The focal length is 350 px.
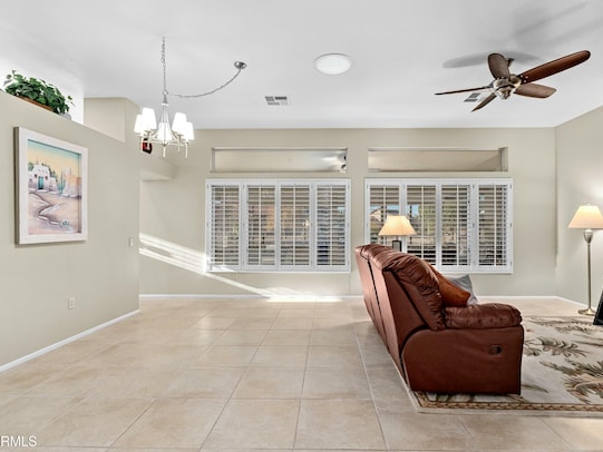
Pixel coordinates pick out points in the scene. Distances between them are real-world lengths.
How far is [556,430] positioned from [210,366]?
8.11ft

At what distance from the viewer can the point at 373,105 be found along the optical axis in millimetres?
4770

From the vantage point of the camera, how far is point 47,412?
2.27 meters

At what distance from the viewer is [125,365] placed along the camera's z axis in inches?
119

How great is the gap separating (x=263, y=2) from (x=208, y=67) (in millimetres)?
1251

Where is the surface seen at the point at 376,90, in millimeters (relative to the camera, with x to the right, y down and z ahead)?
(930, -1679, 4284)

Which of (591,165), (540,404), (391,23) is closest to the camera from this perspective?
(540,404)

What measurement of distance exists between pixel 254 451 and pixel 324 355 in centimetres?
146

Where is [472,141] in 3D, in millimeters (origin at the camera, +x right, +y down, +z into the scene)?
(2888, -1423, 5788)

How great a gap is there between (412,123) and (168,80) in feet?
11.9

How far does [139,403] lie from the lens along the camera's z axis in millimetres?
2367

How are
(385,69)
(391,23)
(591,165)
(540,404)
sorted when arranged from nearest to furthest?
1. (540,404)
2. (391,23)
3. (385,69)
4. (591,165)

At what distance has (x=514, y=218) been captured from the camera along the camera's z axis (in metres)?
5.67

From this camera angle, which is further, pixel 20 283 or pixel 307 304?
pixel 307 304

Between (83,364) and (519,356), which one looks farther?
(83,364)

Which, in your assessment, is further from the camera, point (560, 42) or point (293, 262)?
point (293, 262)

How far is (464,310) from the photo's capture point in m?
2.32

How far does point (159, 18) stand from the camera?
113 inches

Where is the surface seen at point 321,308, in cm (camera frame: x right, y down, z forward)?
(30, 122, 512)

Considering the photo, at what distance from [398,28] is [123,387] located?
11.9ft

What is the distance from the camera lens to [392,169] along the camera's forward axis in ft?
19.5

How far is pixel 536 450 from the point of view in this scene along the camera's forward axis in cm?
179

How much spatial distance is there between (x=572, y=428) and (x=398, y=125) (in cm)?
465
